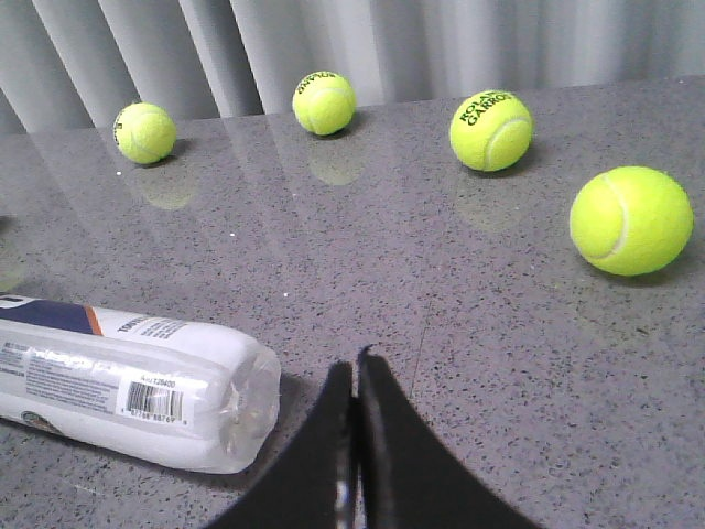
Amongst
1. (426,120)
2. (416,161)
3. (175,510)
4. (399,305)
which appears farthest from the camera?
(426,120)

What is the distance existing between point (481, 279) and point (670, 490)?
0.164 meters

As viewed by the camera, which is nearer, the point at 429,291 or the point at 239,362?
the point at 239,362

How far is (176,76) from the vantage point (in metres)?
0.718

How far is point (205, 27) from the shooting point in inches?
25.90

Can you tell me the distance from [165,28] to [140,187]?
227mm

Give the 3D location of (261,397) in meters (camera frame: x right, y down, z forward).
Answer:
(-0.046, 0.076, 0.284)

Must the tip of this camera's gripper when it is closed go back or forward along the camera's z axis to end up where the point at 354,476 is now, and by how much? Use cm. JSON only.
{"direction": "back", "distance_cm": 4.4}

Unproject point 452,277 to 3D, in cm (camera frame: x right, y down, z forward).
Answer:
(7.1, 1.8, 37.6)

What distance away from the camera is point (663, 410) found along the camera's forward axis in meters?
0.269

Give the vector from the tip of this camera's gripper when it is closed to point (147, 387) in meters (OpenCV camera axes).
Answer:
(-0.099, 0.032, 0.143)

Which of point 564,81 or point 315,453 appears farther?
point 564,81

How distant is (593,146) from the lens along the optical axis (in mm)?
477

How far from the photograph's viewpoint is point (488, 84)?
62.2 cm

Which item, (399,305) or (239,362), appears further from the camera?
(399,305)

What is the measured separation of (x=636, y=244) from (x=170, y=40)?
23.73 inches

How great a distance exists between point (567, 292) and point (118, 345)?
0.866 ft

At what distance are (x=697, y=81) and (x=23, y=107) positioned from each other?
0.877m

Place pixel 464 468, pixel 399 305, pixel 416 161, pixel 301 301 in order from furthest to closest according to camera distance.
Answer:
pixel 416 161
pixel 301 301
pixel 399 305
pixel 464 468

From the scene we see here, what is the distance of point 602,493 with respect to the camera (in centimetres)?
24.4

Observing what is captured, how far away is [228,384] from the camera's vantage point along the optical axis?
10.19 inches

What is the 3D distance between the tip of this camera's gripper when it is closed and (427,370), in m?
0.207

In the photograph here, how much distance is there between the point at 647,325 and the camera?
310mm

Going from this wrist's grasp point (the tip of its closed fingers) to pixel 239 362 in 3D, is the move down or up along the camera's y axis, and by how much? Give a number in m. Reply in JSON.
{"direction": "down", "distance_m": 0.022}

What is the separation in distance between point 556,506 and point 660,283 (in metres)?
0.162

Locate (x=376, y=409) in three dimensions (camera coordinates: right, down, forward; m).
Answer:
(0.004, 0.026, 0.090)

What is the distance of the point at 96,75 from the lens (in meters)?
0.747
